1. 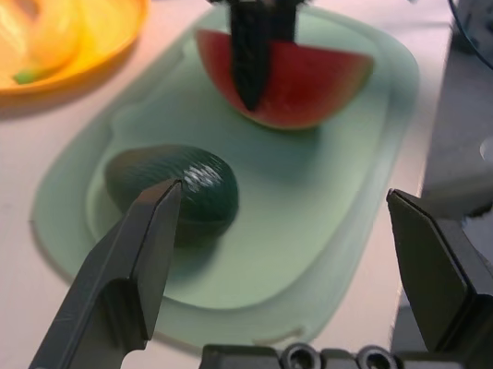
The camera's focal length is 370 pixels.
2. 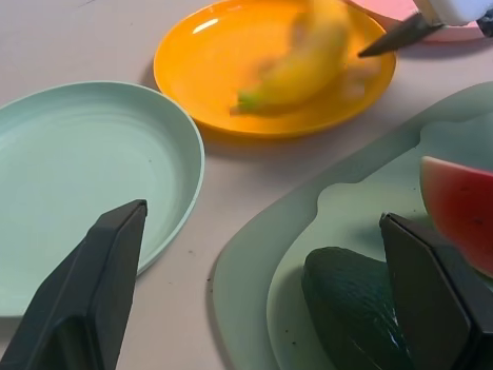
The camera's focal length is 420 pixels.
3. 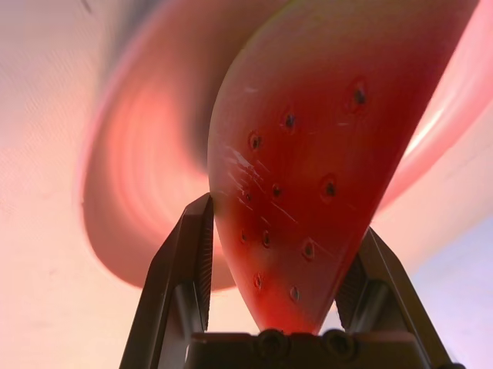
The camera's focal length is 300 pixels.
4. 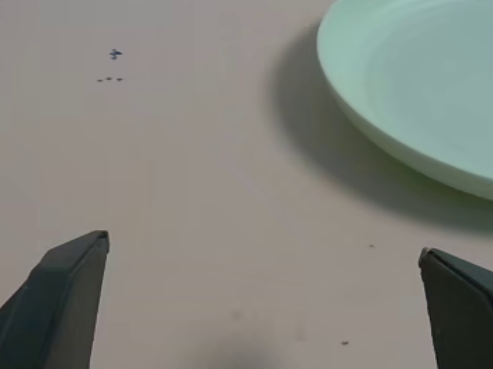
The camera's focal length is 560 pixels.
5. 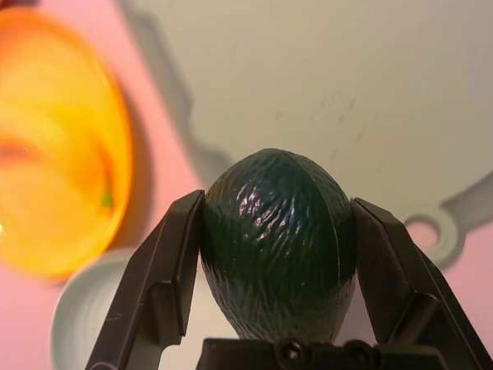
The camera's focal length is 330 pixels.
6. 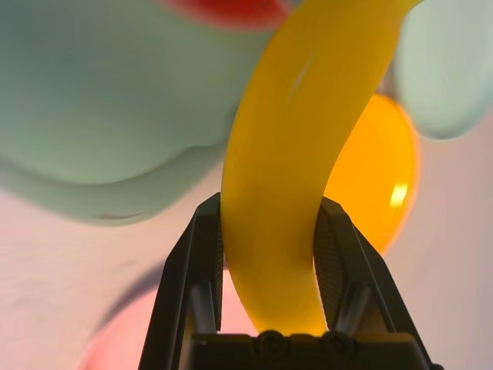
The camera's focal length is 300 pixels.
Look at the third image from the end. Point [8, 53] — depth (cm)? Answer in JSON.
{"estimate_cm": 33.1}
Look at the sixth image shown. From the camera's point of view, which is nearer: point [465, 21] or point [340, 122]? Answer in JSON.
{"estimate": "point [340, 122]"}
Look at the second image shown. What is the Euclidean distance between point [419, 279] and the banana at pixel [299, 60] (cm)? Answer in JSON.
{"estimate_cm": 27.4}
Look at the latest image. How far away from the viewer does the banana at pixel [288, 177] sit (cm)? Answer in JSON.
{"estimate_cm": 9.2}
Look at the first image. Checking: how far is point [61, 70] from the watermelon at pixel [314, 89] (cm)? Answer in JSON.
{"estimate_cm": 22.5}
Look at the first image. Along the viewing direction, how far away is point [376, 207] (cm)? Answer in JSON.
{"estimate_cm": 25.1}
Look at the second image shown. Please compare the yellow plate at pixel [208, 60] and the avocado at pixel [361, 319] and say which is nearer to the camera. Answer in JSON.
{"estimate": "avocado"}
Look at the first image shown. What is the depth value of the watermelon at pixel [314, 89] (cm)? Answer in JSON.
{"estimate_cm": 23.8}
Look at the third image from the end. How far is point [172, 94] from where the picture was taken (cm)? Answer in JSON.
{"estimate_cm": 28.8}
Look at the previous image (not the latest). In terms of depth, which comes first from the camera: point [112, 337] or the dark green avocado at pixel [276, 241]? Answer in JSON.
{"estimate": "point [112, 337]"}
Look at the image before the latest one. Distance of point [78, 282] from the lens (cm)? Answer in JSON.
{"estimate_cm": 23.4}
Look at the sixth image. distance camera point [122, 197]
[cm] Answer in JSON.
{"estimate_cm": 21.3}
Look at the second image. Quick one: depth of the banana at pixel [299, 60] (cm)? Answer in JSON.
{"estimate_cm": 34.6}
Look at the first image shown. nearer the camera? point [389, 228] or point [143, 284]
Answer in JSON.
{"estimate": "point [143, 284]"}
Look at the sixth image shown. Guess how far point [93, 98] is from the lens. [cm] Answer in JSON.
{"estimate_cm": 18.7}
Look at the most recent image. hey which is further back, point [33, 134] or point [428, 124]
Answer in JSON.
{"estimate": "point [428, 124]"}
